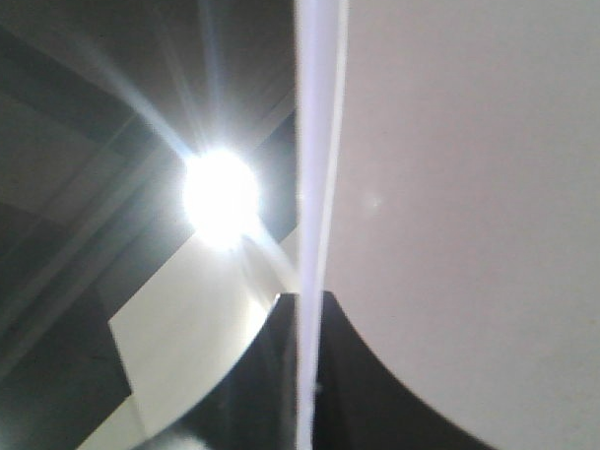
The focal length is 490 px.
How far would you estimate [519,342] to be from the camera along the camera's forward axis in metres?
0.433

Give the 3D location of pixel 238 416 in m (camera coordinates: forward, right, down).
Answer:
(0.069, -0.008, 0.026)

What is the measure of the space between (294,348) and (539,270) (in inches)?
15.34

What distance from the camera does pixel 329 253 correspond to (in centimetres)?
51.5

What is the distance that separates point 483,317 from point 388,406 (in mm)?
415

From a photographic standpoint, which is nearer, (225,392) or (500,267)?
(225,392)

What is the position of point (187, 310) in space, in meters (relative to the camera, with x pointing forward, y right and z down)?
(2.971, -0.678, 0.518)

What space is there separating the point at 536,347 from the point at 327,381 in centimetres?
40.7

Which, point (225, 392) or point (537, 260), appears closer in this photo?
point (225, 392)

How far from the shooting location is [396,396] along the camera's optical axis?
0.244 feet

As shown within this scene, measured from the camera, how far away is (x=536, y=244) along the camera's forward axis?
1.377 feet

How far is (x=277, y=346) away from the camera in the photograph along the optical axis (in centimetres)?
9.0

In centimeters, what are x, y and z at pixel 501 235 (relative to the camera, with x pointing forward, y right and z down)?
(43.8, 18.1, 1.0)

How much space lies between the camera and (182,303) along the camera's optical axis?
3010mm

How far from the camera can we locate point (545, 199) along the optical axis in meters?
0.412

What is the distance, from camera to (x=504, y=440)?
434mm

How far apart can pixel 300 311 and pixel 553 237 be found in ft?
1.209

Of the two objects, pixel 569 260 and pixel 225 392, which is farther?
pixel 569 260

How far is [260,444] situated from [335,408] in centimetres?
1.4

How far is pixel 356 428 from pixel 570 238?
1.311ft

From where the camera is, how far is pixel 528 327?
42.8 cm
